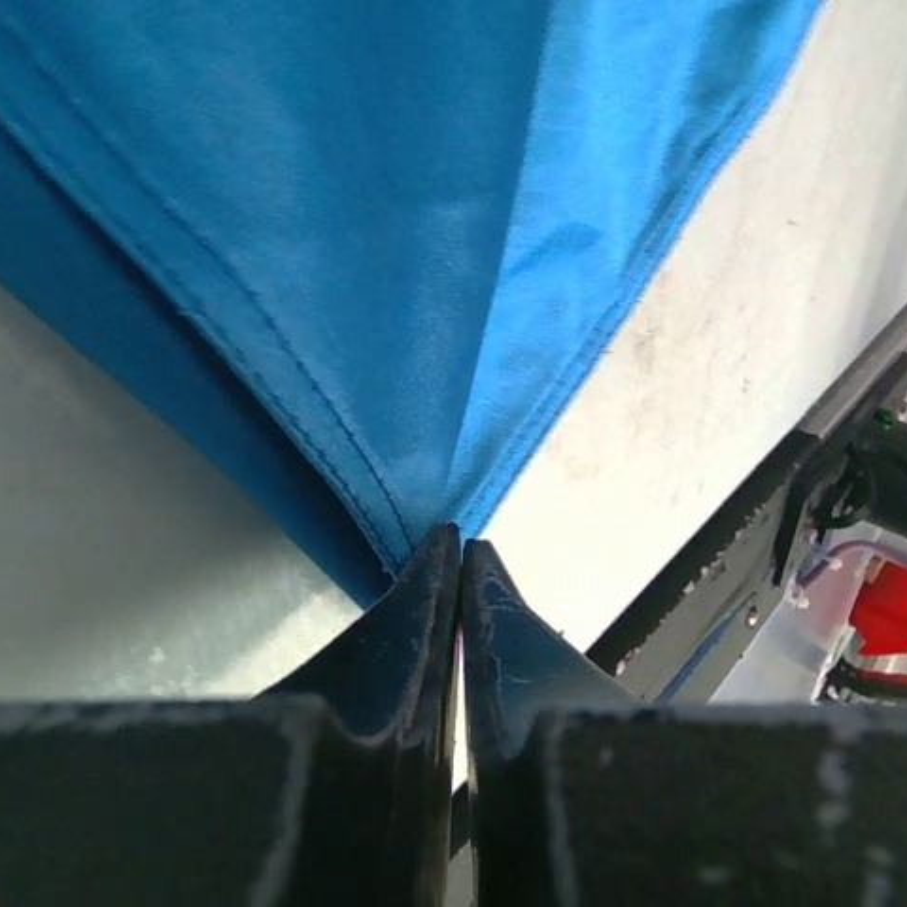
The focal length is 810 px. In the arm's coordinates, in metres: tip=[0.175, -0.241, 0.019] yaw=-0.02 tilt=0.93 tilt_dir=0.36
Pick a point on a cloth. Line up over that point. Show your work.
Cloth: pixel (325, 203)
Going straight down, the gripper lands at: (407, 527)
Error right in the picture: about -0.015 m
Error up in the picture: about 0.066 m
Picture right, in the arm's axes = (cos(yaw), sin(yaw)) = (cos(-0.02), sin(-0.02)) = (1.000, -0.020)
Picture up, in the arm's axes = (-sin(yaw), cos(yaw)) = (0.020, 1.000)
Move = error right * picture right + error up * picture up = -0.015 * (1.000, -0.020) + 0.066 * (0.020, 1.000) = (-0.014, 0.066) m
Target = tip + move = (0.175, -0.241) + (-0.014, 0.066) = (0.161, -0.175) m
Length of the move = sqrt((-0.014)^2 + 0.066^2) = 0.067 m
Lined up before moving (within 0.02 m)? 0.067 >= 0.02, so no
